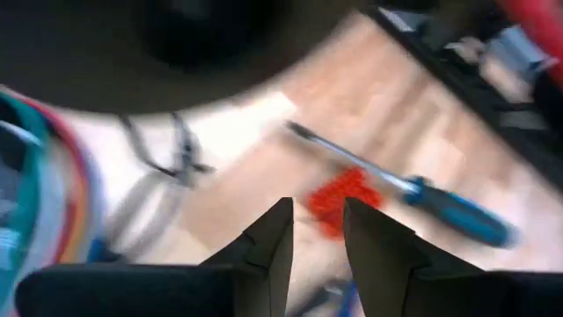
In this image, the depth of point (x=351, y=91) is roughly 341 mm.
Point (x=530, y=148) appears at a camera distance of 396 mm.
The distance between the camera and point (x=91, y=194) comes out to 195 mm.
The distance separating point (x=478, y=221) and point (x=333, y=198) is roughly 153 mm.
The z-distance from the camera to point (x=378, y=261) is 70 mm.
The camera is separated from point (x=468, y=147) by 376 mm.
Point (x=478, y=221) appears at a camera distance of 280 mm.
The z-distance from the camera to point (x=333, y=198) is 253 mm.
